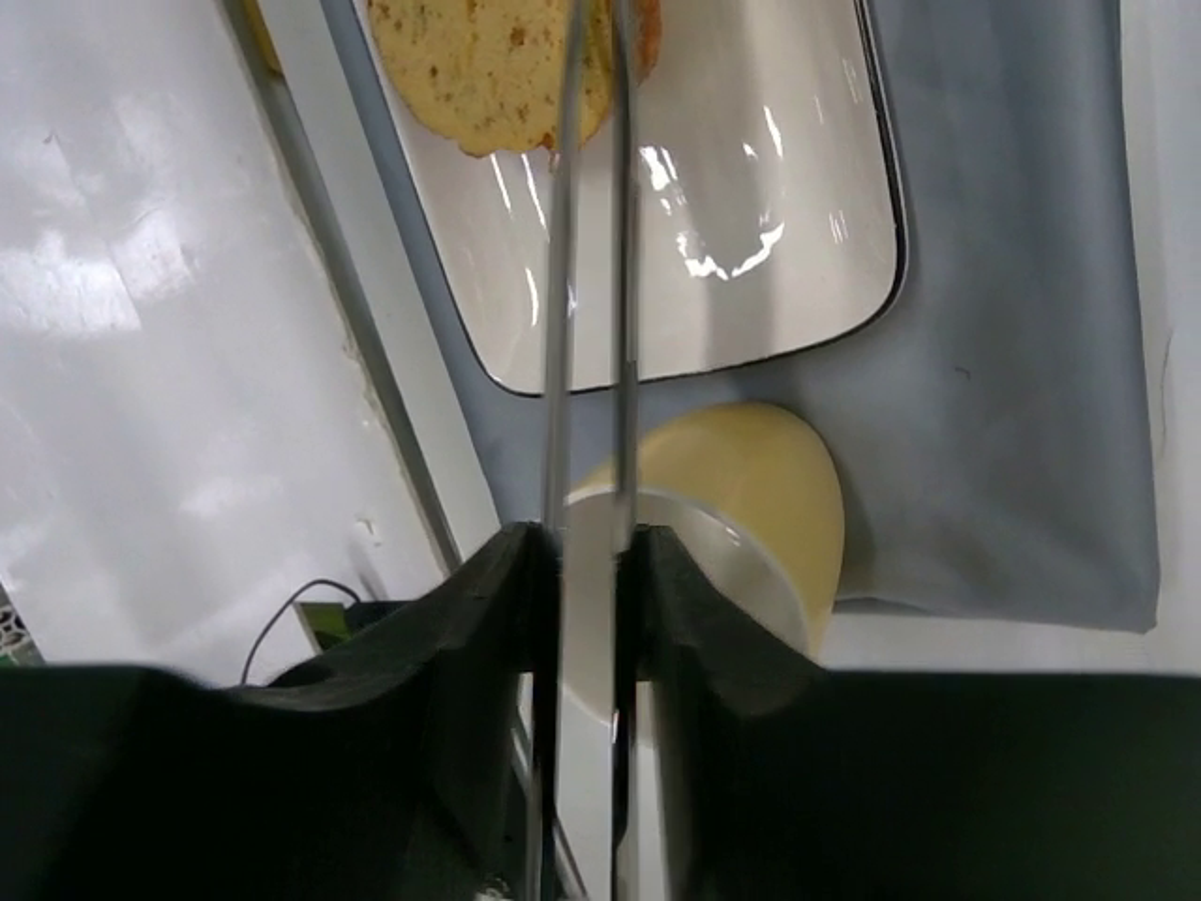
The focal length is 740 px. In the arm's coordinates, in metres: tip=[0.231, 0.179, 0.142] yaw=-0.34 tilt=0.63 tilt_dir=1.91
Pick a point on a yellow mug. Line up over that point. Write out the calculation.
Yellow mug: pixel (740, 477)
Spot straight below the gripper: (651, 475)
Gap right in the image ≈ 0.017 m
Gap up in the image ≈ -0.003 m
Image right, in the arm's axes = (cos(yaw), sin(yaw)) = (cos(-0.34), sin(-0.34)) = (0.943, -0.333)
Image up, in the arm's axes = (-sin(yaw), cos(yaw)) = (0.333, 0.943)
Move = gap right × image right + gap up × image up = 0.017 × (0.943, -0.333) + (-0.003) × (0.333, 0.943) = (0.015, -0.008) m
New position = tip + move = (0.231, 0.179) + (0.015, -0.008) = (0.246, 0.171) m
Distance to move = √(0.015² + (-0.008)²) = 0.017 m
Lined up to begin with (within 0.02 m)? 0.017 < 0.02, so yes
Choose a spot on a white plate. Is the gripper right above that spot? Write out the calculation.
White plate: pixel (770, 214)
Spot straight below the gripper: (651, 475)
Gap right in the image ≈ 0.005 m
Gap up in the image ≈ 0.054 m
Image right, in the arm's axes = (cos(yaw), sin(yaw)) = (cos(-0.34), sin(-0.34)) = (0.943, -0.333)
Image up, in the arm's axes = (-sin(yaw), cos(yaw)) = (0.333, 0.943)
Move = gap right × image right + gap up × image up = 0.005 × (0.943, -0.333) + 0.054 × (0.333, 0.943) = (0.023, 0.049) m
New position = tip + move = (0.231, 0.179) + (0.023, 0.049) = (0.254, 0.228) m
Distance to move = √(0.023² + 0.049²) = 0.054 m
Lined up (within 0.02 m)? 0.054 ≥ 0.02, so no
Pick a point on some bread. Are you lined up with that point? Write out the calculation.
Bread: pixel (473, 66)
Spot straight below the gripper: (651, 475)
Gap right in the image ≈ -0.065 m
Gap up in the image ≈ 0.093 m
Image right, in the arm's axes = (cos(yaw), sin(yaw)) = (cos(-0.34), sin(-0.34)) = (0.943, -0.333)
Image up, in the arm's axes = (-sin(yaw), cos(yaw)) = (0.333, 0.943)
Move = gap right × image right + gap up × image up = -0.065 × (0.943, -0.333) + 0.093 × (0.333, 0.943) = (-0.030, 0.109) m
New position = tip + move = (0.231, 0.179) + (-0.030, 0.109) = (0.201, 0.288) m
Distance to move = √((-0.030)² + 0.109²) = 0.113 m
Lined up (within 0.02 m)? 0.113 ≥ 0.02, so no
